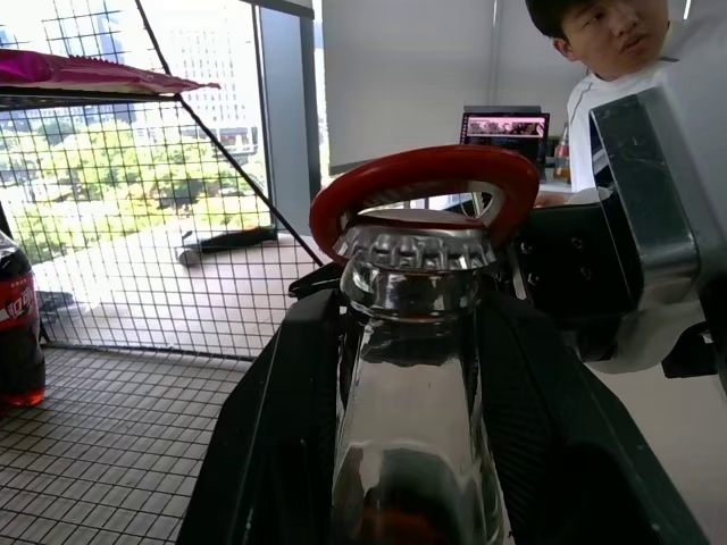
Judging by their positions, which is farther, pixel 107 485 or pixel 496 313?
pixel 107 485

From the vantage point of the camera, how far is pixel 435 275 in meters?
0.082

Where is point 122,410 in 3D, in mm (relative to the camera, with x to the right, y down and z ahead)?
(-163, 91, 302)

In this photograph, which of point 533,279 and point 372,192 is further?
point 533,279

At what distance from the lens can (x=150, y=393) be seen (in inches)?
12.58

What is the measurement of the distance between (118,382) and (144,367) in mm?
22

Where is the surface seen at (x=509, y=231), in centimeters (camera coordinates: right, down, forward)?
(2.9, -0.9, 8.9)

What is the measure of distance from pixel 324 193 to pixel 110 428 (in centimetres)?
27.7

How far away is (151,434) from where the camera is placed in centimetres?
27.8

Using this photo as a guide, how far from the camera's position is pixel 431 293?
0.083 metres

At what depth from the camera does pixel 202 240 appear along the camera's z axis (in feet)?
2.145

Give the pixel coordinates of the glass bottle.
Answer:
(414,454)

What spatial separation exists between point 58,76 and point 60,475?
20.8 cm

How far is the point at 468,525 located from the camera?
87 mm

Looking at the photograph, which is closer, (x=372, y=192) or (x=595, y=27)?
(x=372, y=192)

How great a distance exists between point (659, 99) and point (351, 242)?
0.244ft

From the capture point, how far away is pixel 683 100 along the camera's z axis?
0.306 feet

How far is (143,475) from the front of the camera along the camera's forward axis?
24.6 centimetres
